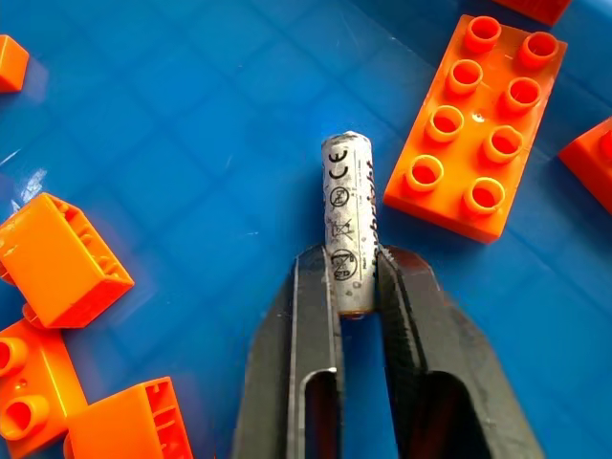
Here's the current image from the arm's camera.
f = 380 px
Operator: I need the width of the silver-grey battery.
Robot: approximately 1.4 centimeters
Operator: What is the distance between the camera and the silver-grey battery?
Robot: approximately 9.0 centimeters
